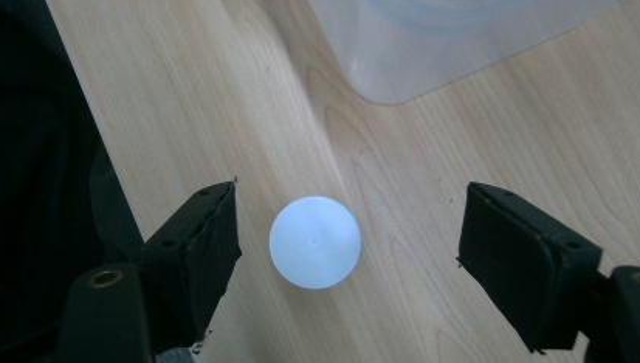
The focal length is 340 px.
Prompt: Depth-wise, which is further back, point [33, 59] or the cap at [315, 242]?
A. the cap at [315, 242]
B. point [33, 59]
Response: B.

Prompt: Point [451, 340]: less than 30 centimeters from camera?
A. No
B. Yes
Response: B.

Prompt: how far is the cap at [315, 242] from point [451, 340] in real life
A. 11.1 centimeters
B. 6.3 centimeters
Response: A.

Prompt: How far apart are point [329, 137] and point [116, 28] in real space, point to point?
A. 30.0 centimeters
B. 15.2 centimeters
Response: B.

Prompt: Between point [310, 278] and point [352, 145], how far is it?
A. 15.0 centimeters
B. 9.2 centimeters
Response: B.

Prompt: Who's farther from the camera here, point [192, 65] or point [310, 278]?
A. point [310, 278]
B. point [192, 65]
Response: B.

